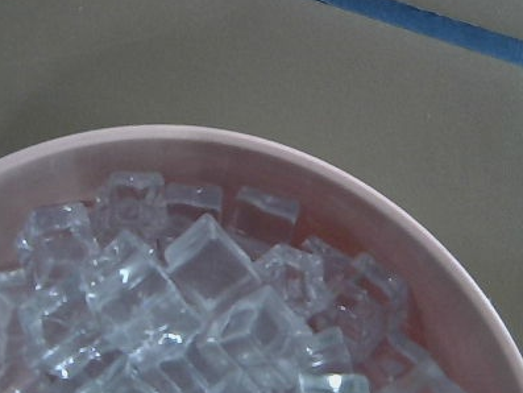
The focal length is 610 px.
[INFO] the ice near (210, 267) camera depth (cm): 19
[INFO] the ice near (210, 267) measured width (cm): 2
